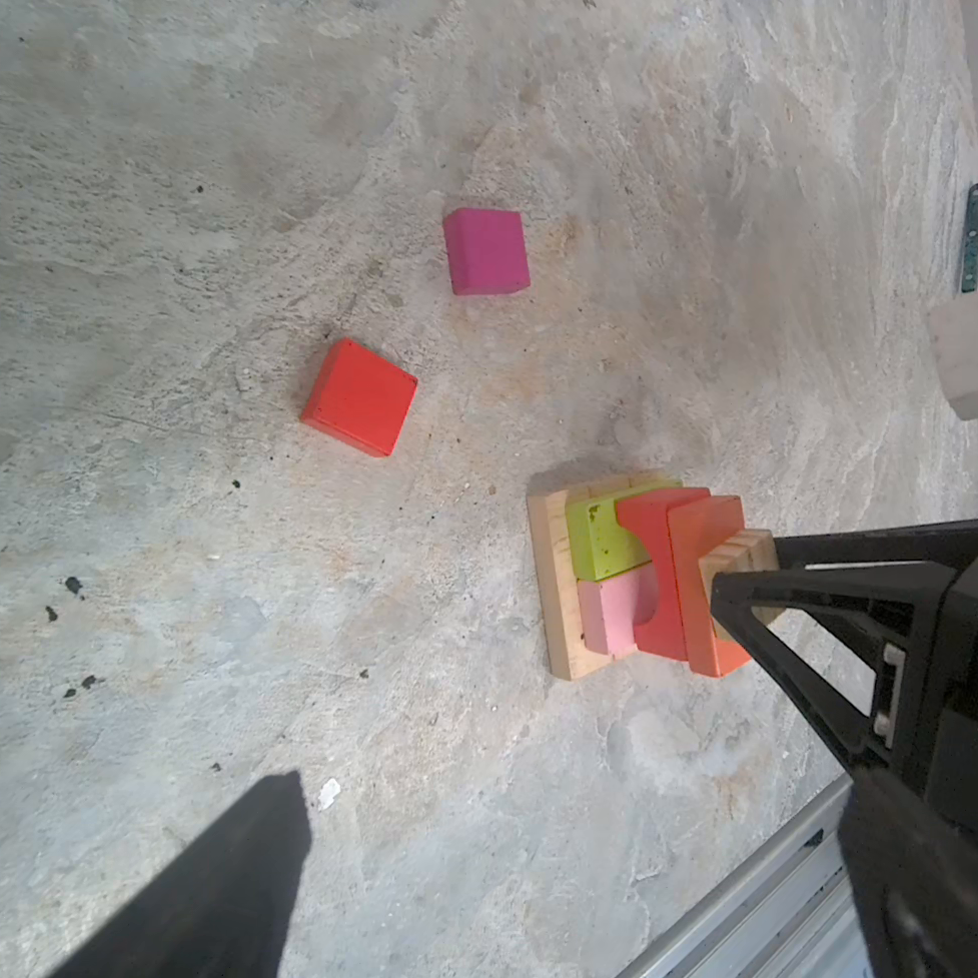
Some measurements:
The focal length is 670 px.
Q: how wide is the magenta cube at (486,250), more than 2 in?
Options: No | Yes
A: No
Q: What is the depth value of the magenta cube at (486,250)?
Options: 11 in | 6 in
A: 11 in
